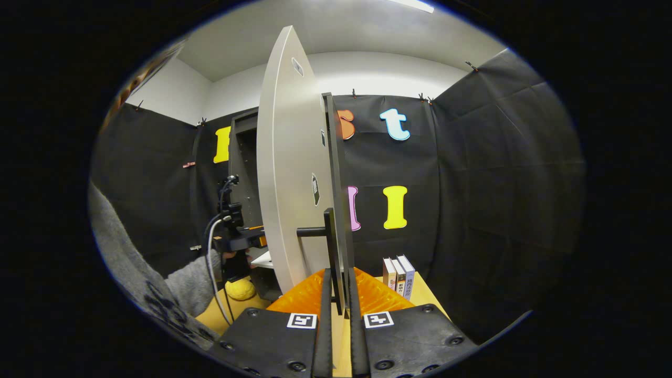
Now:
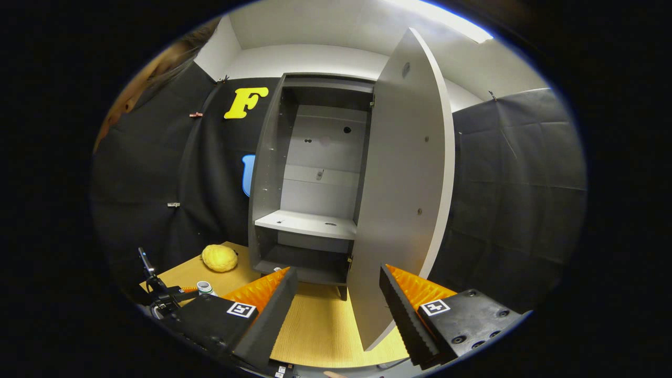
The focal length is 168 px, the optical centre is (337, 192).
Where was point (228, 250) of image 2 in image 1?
[244, 282]
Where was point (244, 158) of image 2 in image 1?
hidden
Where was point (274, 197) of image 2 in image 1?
hidden
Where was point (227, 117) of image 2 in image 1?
[216, 162]
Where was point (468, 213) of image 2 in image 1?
[480, 208]
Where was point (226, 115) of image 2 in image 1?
[214, 160]
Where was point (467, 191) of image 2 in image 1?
[475, 183]
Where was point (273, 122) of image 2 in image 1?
[239, 172]
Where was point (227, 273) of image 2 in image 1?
[247, 300]
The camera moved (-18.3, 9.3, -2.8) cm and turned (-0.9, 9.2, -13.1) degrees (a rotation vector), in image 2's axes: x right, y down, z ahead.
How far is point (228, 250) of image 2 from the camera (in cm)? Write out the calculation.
In image 1: (244, 282)
Lens distortion: too large to triangulate
Estimated depth ≈ 59.7 cm
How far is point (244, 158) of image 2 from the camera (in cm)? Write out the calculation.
In image 1: hidden, so can't triangulate
Estimated depth ≈ 86.3 cm
